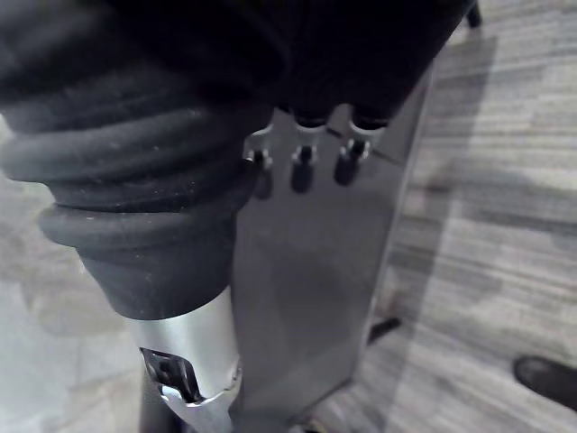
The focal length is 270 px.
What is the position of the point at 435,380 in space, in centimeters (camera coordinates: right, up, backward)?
(32.3, -32.4, -56.8)

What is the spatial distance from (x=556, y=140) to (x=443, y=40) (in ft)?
1.813

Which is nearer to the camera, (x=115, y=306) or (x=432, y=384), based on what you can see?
(x=115, y=306)

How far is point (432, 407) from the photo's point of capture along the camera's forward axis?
57.1 cm

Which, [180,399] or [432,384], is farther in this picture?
[432,384]

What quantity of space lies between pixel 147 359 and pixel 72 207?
4.7 cm

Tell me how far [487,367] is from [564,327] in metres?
0.147

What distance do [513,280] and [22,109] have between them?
0.637 meters

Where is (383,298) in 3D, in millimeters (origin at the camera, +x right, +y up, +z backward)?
(244, -171, -649)

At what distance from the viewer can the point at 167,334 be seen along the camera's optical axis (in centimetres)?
7.1

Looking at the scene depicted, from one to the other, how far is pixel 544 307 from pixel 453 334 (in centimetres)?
15.8

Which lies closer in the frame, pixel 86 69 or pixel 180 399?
pixel 86 69

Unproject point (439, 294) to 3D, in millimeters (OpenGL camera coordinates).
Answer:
(327, -141, -561)

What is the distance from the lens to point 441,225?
0.558m

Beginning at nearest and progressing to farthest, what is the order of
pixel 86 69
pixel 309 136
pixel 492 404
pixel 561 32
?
pixel 86 69
pixel 309 136
pixel 561 32
pixel 492 404

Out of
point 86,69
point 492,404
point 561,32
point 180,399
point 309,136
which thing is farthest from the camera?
point 492,404

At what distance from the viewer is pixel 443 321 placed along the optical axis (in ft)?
1.829

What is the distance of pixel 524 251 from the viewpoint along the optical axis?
46.6 cm

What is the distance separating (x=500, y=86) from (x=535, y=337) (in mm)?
443

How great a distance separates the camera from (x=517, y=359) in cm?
47.1

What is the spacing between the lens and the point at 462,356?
0.533m

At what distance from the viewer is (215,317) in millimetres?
77

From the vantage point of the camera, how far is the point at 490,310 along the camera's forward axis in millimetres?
500
